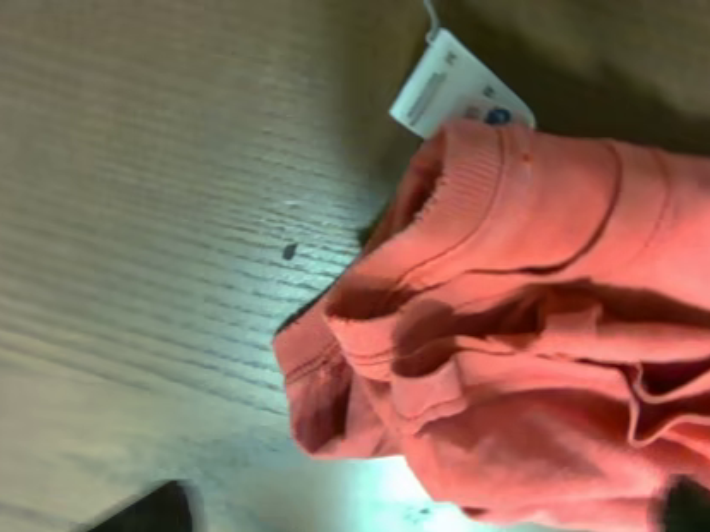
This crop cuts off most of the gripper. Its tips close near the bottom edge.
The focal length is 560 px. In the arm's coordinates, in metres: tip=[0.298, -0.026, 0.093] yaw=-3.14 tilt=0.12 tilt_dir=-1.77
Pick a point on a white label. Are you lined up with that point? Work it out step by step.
White label: at (451, 88)
Going straight down, the gripper lands at: (420, 347)
Error right in the picture ~ 0.009 m
Error up in the picture ~ 0.071 m
Picture right, in the arm's axes = (cos(yaw), sin(yaw)) = (cos(-3.14), sin(-3.14)) = (-1.000, -0.002)
Picture up, in the arm's axes = (-sin(yaw), cos(yaw)) = (0.002, -1.000)
Move = error right * picture right + error up * picture up = 0.009 * (-1.000, -0.002) + 0.071 * (0.002, -1.000) = (-0.009, -0.071) m
New position = tip + move = (0.298, -0.026) + (-0.009, -0.071) = (0.289, -0.097) m
Distance to move = sqrt((-0.009)**2 + (-0.071)**2) = 0.072 m
Lined up (within 0.02 m)? 0.072 >= 0.02, so no
